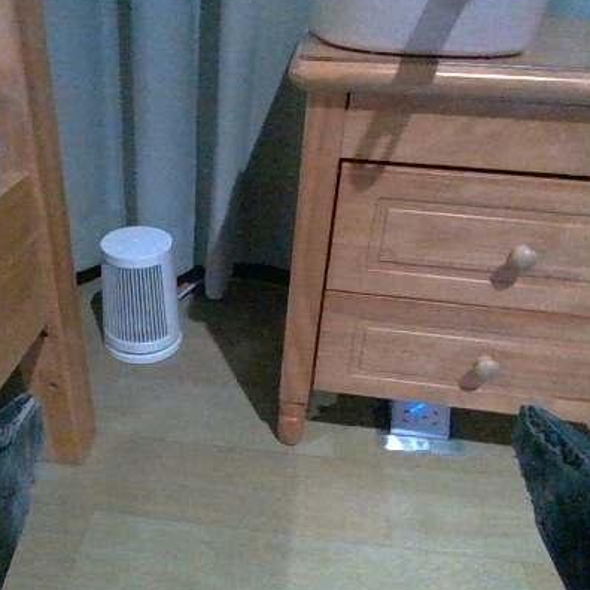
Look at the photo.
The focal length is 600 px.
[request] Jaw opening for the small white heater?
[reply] ~11.3 cm.
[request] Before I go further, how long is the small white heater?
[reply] ~21.8 cm.
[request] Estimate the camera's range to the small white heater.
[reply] ~90.5 cm.
